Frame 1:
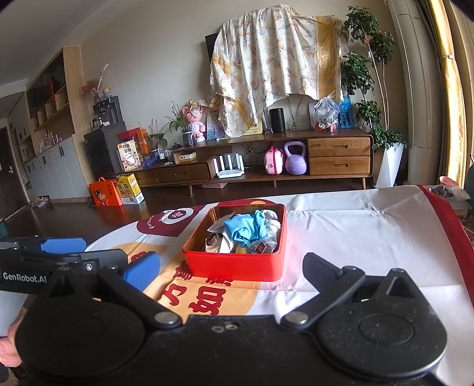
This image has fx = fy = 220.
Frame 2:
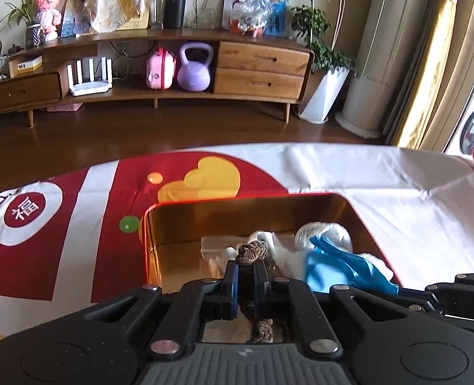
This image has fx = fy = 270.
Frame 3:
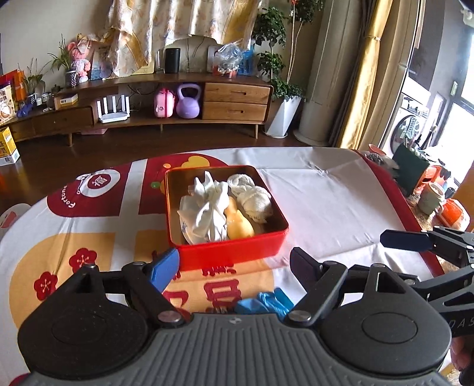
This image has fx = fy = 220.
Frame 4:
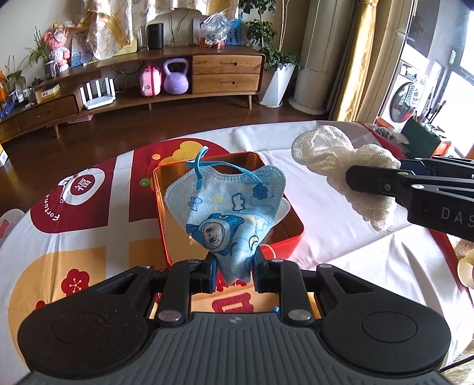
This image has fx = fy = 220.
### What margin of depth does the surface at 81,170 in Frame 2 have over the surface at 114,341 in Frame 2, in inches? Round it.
10

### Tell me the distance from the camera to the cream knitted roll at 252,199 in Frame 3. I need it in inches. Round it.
15

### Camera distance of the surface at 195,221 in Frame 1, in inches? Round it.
24

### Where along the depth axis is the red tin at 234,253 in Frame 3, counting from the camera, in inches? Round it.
13

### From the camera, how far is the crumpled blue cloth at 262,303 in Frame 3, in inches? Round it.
10

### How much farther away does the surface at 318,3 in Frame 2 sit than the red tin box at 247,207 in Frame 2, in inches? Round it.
41

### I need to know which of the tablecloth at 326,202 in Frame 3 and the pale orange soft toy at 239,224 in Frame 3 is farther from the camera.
tablecloth

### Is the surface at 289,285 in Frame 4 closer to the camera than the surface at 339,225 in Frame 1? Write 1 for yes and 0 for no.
1

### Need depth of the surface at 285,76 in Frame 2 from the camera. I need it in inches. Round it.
55

